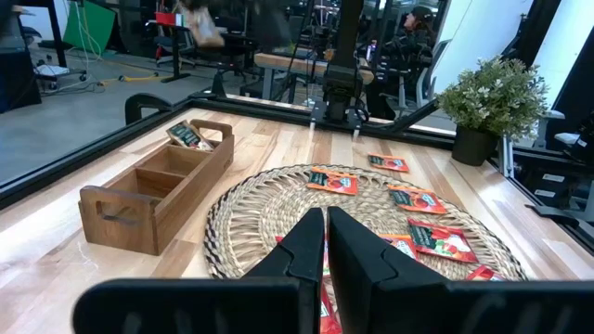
Right now, the red sachet @ (440, 240) is 366 mm from the gripper tips.
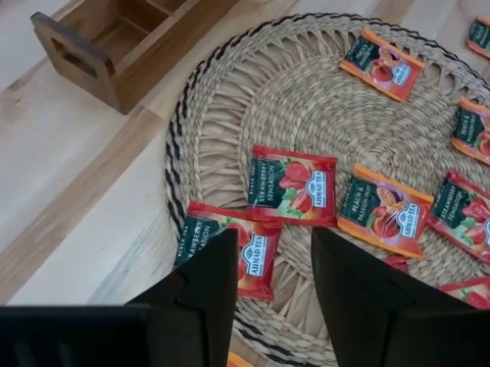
Right now, the dark label @ (452, 200) is 256 mm from the gripper tips.
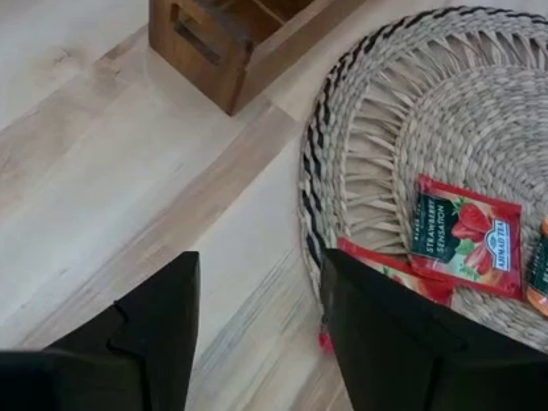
Right now, the brown wooden compartment tray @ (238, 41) is 159 mm from the gripper tips.
